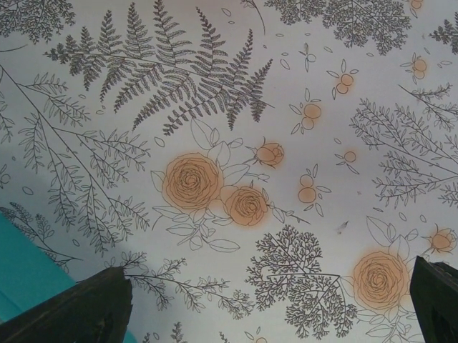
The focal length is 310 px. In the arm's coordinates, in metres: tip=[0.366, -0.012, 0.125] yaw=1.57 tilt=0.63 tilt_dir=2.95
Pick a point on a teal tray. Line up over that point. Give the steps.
Teal tray: pixel (16, 279)
Where the gripper would land: (256, 254)
Offset right in the image ~ -0.126 m
Offset up in the image ~ -0.008 m
Image right, in the arm's axes = (cos(yaw), sin(yaw)) = (cos(1.57), sin(1.57)) = (0.001, 1.000)
Image up, in the arm's axes = (-sin(yaw), cos(yaw)) = (-1.000, 0.001)
Move = offset right * image right + offset up * image up = -0.126 * (0.001, 1.000) + (-0.008) * (-1.000, 0.001) = (0.008, -0.126) m
Target = tip + move = (0.366, -0.012) + (0.008, -0.126) = (0.374, -0.138) m
Length of the move = sqrt(0.008**2 + (-0.126)**2) = 0.126 m
Lined up before the move (within 0.02 m)? 0.126 >= 0.02, so no
